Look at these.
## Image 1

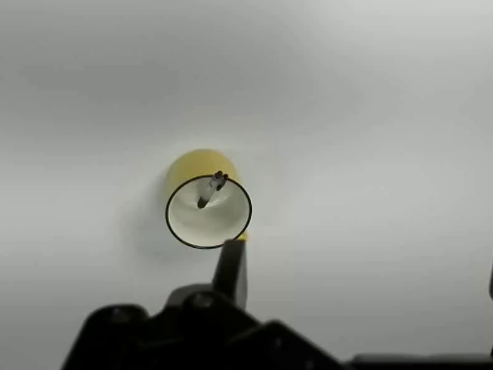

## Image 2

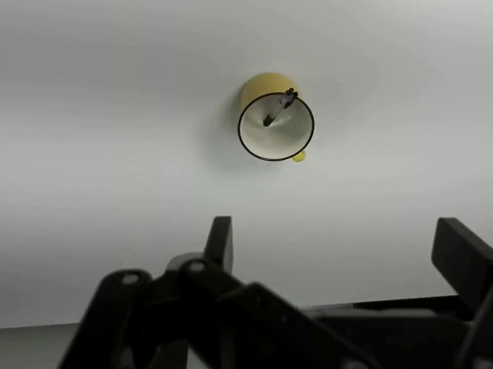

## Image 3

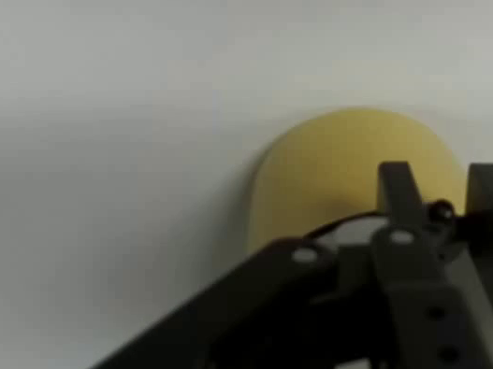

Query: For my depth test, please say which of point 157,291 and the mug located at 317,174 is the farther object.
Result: Point 157,291
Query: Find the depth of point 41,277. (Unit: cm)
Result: 30.2 cm
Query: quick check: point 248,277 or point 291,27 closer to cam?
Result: Point 248,277
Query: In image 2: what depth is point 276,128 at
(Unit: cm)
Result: 52.9 cm
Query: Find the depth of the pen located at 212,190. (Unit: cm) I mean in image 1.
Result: 51.7 cm
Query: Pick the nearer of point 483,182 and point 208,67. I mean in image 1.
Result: Point 208,67
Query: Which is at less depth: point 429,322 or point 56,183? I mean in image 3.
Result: Point 429,322
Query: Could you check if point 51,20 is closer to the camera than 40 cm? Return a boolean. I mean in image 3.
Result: True
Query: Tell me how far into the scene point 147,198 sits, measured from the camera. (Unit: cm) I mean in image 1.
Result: 59.5 cm
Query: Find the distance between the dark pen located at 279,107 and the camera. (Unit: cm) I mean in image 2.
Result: 46.0 cm
